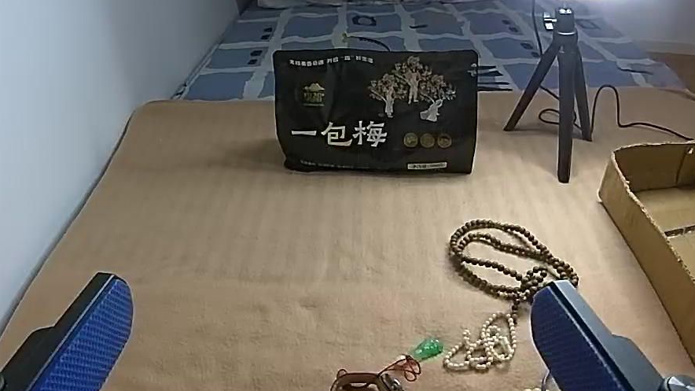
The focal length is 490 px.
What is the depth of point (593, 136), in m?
0.619
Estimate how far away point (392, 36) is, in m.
1.036
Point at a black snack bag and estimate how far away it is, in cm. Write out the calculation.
Location: (366, 110)
Edges: (276, 110), (476, 111)
Size in the image = sqrt((476 - 276)^2 + (111 - 110)^2) = 200 px
Real size ≈ 23.4 cm
Depth = focal length * real size / size in the image = 490 * 23.4 / 200 = 57.3 cm
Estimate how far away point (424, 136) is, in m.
0.554
